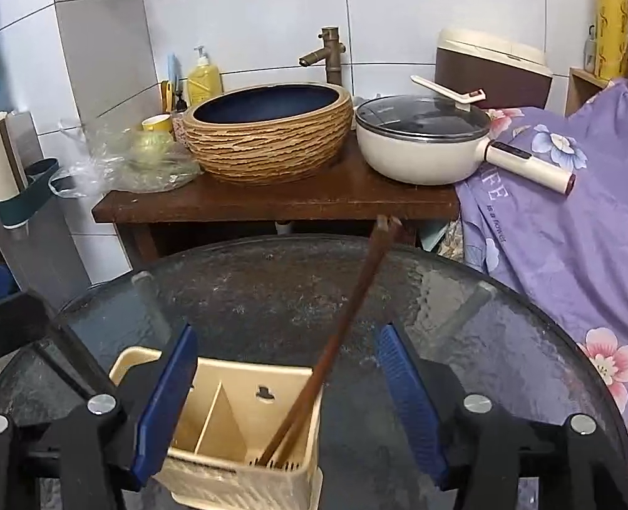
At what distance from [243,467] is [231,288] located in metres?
0.376

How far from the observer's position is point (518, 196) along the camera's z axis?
2.153 feet

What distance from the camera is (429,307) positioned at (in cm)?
48.8

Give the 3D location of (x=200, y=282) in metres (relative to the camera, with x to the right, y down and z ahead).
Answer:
(-0.171, 0.043, 0.562)

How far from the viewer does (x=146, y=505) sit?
287mm

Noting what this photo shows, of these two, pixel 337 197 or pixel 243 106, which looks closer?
pixel 337 197

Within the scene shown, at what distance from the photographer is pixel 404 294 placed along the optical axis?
51.1 centimetres

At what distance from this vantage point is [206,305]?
1.704ft

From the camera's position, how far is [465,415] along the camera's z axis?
81 mm

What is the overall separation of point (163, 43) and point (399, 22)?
2.296ft

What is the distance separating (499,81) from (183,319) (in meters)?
0.810

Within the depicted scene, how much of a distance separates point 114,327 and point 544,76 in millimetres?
1026

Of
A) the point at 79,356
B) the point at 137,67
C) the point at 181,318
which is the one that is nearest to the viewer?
the point at 79,356

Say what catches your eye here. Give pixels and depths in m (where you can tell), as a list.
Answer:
- glass table [507, 325]
- holder [250, 487]: 0.213 m

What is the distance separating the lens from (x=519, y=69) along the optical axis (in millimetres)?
723

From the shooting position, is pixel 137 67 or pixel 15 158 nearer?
pixel 15 158

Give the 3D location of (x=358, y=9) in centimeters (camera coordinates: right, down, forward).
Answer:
(13.3, -66.4, 88.9)

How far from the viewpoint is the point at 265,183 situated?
2.567 ft
